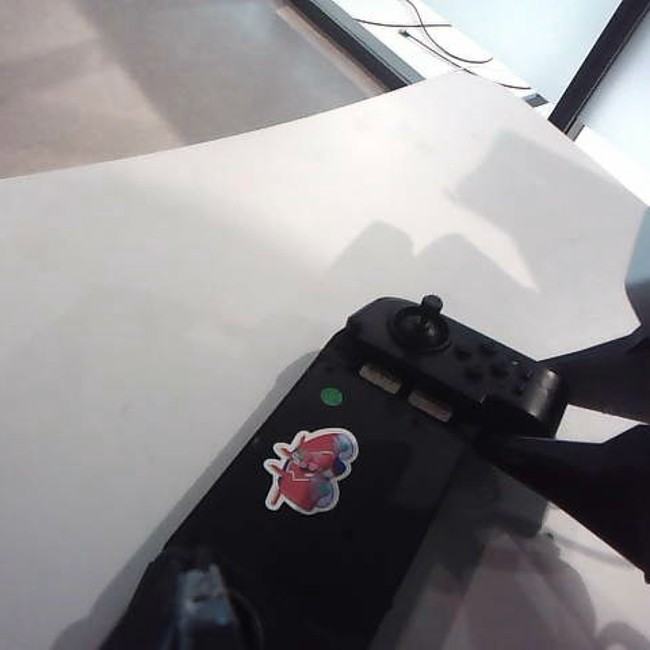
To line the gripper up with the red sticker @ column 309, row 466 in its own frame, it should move 4 centimetres right and 10 centimetres down.
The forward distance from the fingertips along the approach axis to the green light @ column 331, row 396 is 17 centimetres.
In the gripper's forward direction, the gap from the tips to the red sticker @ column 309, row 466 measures 13 centimetres.
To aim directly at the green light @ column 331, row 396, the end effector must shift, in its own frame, down.
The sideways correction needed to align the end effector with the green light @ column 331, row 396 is 5 centimetres right.
